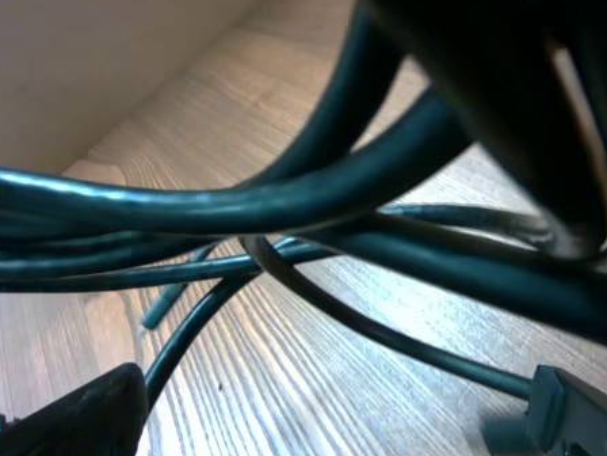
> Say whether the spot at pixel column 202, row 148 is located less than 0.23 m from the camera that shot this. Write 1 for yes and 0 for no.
0
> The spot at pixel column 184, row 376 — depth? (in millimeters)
333 mm.
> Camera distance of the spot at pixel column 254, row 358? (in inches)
About 12 in from the camera.
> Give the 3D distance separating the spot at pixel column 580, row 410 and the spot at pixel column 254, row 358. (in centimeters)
26 cm
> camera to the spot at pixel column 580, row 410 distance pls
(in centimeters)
About 7 cm.
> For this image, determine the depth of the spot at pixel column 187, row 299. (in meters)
Its depth is about 0.39 m.
